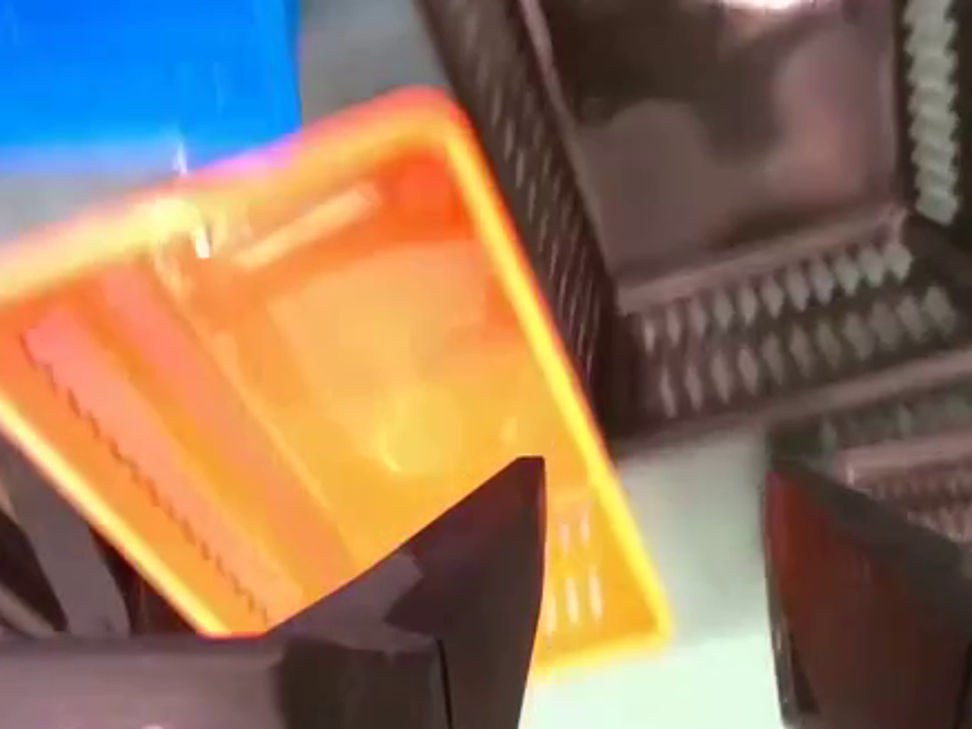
Expressed in the hand's own frame, the displacement to the black basket seen at (788, 170) is 0.041 meters to the right, 0.038 meters up and 0.099 meters forward.
